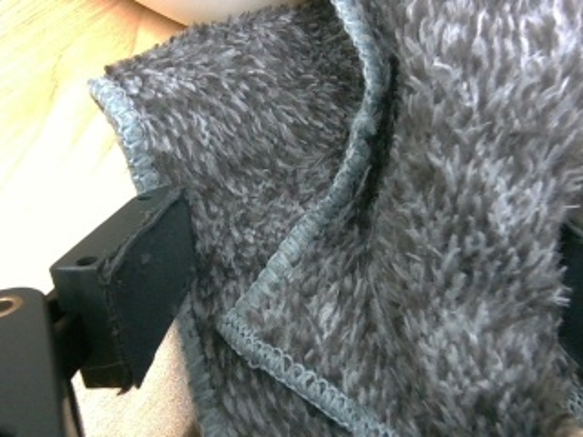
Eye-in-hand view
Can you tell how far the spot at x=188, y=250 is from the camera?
Approx. 9.6 centimetres.
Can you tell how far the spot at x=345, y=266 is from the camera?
Approx. 9.4 centimetres.
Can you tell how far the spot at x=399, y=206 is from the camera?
Approx. 8.0 centimetres.
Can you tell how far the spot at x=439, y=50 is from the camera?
Approx. 7.3 centimetres.
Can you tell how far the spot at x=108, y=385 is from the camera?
Approx. 7.1 centimetres.
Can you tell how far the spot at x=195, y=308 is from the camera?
Approx. 9.5 centimetres.
